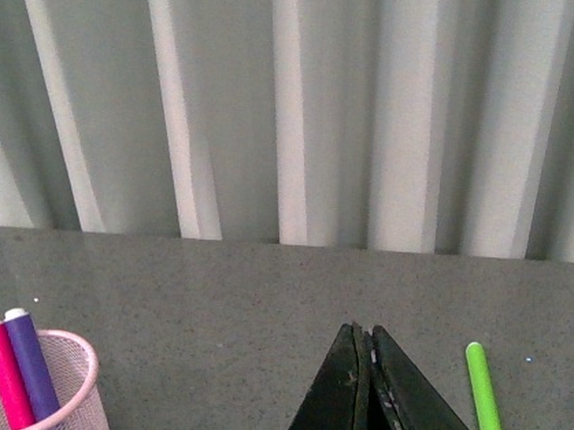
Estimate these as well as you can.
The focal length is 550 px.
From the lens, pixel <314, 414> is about 74 millimeters away.
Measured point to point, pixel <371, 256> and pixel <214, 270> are 181 millimeters apart.
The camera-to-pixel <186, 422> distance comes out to 425 millimeters.
